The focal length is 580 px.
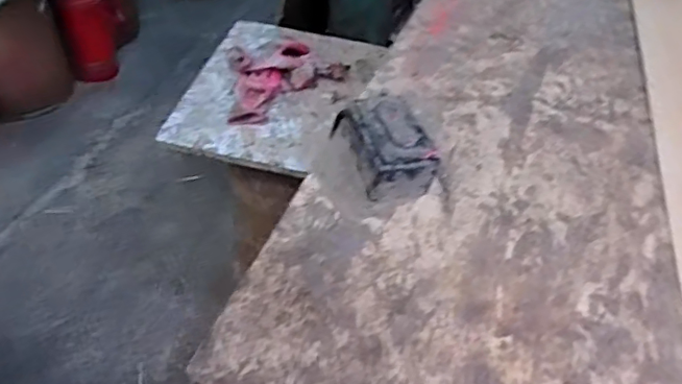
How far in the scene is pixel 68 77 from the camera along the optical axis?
6.324 ft

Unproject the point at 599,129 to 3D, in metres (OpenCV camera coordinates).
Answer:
(0.335, -0.081, 0.758)

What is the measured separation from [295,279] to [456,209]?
20.0 centimetres

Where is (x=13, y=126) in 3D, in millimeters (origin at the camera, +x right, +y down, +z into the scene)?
(-1027, -204, 1828)

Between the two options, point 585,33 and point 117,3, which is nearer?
point 585,33

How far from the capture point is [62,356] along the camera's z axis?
139.1 cm

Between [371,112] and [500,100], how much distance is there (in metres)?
0.22

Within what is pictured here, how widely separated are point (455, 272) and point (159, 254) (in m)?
1.21

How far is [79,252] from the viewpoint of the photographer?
5.185 feet

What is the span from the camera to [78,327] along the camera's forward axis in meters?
1.44

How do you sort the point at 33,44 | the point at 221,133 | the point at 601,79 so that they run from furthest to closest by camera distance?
the point at 33,44 > the point at 221,133 > the point at 601,79

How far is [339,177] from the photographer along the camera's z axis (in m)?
0.66

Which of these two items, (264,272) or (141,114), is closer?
(264,272)

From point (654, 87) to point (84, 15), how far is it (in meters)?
1.70

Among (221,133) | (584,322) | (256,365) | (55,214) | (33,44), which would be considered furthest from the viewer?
(33,44)

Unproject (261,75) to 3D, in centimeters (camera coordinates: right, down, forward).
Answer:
(-17.0, -24.8, 124.6)

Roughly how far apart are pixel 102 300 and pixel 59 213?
333mm

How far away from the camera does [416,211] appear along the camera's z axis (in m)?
0.65

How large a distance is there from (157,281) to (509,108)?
1.06 metres

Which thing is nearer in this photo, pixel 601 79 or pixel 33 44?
pixel 601 79

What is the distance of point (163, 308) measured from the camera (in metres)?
1.45

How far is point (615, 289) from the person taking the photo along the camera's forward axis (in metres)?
0.60

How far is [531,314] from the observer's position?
0.58 metres
